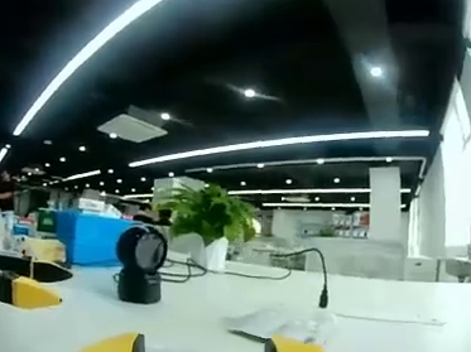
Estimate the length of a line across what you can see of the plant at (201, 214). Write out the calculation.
Real size ≈ 28.9 cm
Opposite edges: (173, 217), (253, 210)
Size in pixels = √((253 − 173)² + (217 − 210)²) = 80 px
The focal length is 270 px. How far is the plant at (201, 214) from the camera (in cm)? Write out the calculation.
Depth = focal length × real size ÷ size in pixels = 270 × 28.9 ÷ 80 = 97.5 cm
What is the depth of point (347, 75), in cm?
257.7
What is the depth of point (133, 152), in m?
5.332
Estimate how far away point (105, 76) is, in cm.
306.8
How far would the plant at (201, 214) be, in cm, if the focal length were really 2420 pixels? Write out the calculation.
Depth = focal length × real size ÷ size in pixels = 2420 × 28.9 ÷ 80 = 874.2 cm
